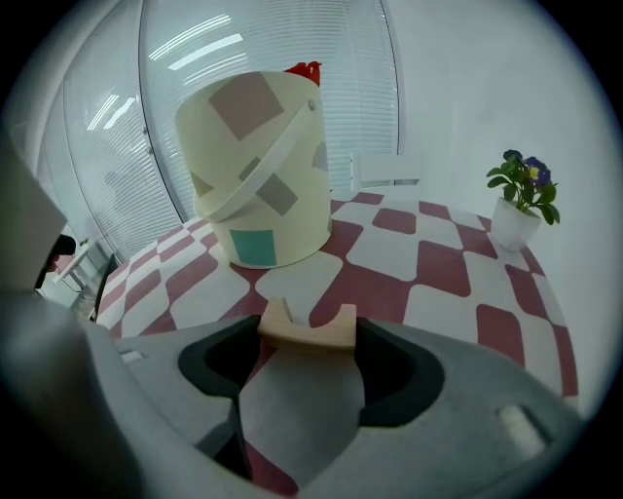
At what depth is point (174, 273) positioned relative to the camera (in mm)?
183

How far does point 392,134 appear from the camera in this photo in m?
0.471

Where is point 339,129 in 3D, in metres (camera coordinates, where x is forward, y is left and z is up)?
(0.475, -0.116, 0.460)

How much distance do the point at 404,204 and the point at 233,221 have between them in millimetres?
322

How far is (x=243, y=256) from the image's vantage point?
0.534 ft

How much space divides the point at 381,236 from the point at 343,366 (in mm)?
169

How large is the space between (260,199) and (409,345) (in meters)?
0.140

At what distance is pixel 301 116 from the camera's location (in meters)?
0.101

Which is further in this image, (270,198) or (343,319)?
(270,198)

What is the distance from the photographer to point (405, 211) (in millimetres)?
250

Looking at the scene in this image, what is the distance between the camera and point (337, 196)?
352mm

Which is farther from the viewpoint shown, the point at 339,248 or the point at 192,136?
the point at 339,248

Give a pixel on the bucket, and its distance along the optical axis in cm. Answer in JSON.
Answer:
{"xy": [264, 176], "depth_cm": 11.1}

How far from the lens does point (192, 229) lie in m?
0.317

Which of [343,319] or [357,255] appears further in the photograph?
[357,255]

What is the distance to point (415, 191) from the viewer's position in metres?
0.563

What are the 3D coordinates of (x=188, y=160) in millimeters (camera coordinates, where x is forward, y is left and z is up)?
(108, 119, 86)

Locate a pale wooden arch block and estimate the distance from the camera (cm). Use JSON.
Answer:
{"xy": [304, 330], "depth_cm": 7.8}

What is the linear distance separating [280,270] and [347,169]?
1.871 feet
